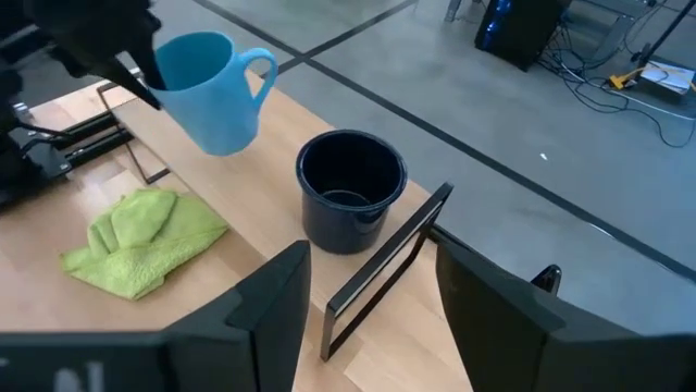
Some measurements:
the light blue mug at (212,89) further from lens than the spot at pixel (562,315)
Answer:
Yep.
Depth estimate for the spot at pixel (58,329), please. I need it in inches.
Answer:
Approx. 16.8 inches.
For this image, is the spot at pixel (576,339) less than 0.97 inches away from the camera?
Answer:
Nope.
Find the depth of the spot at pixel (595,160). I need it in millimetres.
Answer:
Approx. 2020 millimetres.
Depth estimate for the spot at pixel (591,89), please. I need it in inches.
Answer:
Approx. 98.2 inches.
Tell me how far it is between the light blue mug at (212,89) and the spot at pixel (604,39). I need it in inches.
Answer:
Approx. 131.8 inches.
